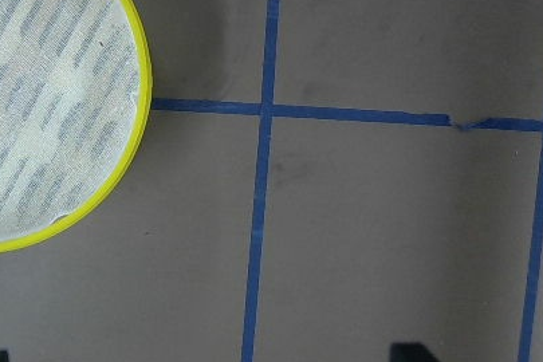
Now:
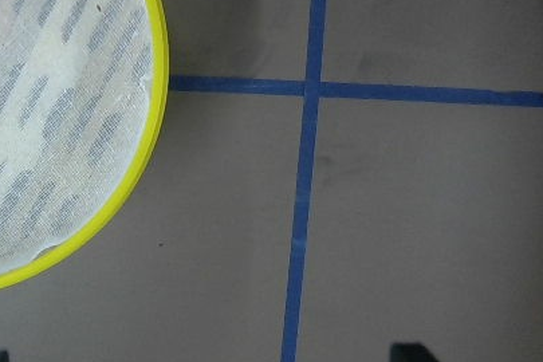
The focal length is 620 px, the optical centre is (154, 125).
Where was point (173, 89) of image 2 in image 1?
[157, 108]
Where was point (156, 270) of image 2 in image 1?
[142, 254]
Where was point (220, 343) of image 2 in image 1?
[194, 316]
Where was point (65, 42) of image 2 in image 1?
[75, 68]
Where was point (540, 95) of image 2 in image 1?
[446, 117]
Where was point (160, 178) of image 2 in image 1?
[146, 179]
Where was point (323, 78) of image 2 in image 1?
[275, 101]
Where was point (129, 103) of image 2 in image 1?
[122, 113]
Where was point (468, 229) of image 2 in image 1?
[393, 224]
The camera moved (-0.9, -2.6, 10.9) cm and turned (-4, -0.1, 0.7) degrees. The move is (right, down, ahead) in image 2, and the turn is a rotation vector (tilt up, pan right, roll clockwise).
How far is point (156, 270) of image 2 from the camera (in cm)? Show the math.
Match in image 1: (142, 254)
Lens distortion: small
With the camera's turn undone = (142, 254) rotated by (4, 0.1, -0.7) degrees = (145, 210)
Shift in y = 210 - 270 = -60 px
Pixels from centre = 210 - 125 = 85 px
Depth = (focal length * move down - pixels from centre * move ahead) / shift = (620 * (-2.6) - 85 * 10.9) / (-60) = (-1612 - 926.5) / (-60) = -2538.5 / (-60) = 42.3 cm
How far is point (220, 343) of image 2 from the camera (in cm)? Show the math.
Match in image 1: (194, 316)
Lens distortion: small
With the camera's turn undone = (194, 316) rotated by (4, 0.1, -0.7) degrees = (196, 269)
Shift in y = 269 - 343 = -74 px
Pixels from centre = 269 - 125 = 144 px
Depth = (focal length * move down - pixels from centre * move ahead) / shift = (620 * (-2.6) - 144 * 10.9) / (-74) = (-1612 - 1569.6) / (-74) = -3181.6 / (-74) = 43.0 cm
